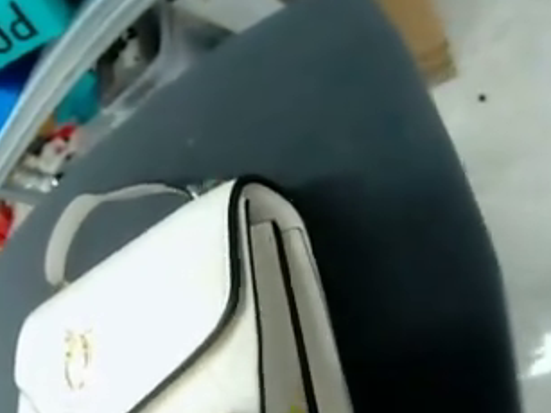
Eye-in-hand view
Query: distance from camera to the bag at pixel (x=279, y=333)? Reply in plain English.
Result: Along the camera's viewing axis, the bag at pixel (x=279, y=333) is 11.4 centimetres out.
Query: distance from camera to the table at pixel (x=377, y=133)? Reply in plain English.
Result: Along the camera's viewing axis, the table at pixel (x=377, y=133) is 15.5 centimetres out.
Query: distance from camera to the spot at (x=282, y=365)? Reply in plain English.
Result: Along the camera's viewing axis, the spot at (x=282, y=365) is 10.8 centimetres out.
Query: distance from camera to the strap at pixel (x=65, y=232)? Reply in plain English.
Result: Along the camera's viewing axis, the strap at pixel (x=65, y=232) is 28.6 centimetres out.
Query: distance from camera to the spot at (x=11, y=406)? Reply in plain English.
Result: Along the camera's viewing axis, the spot at (x=11, y=406) is 31.7 centimetres out.
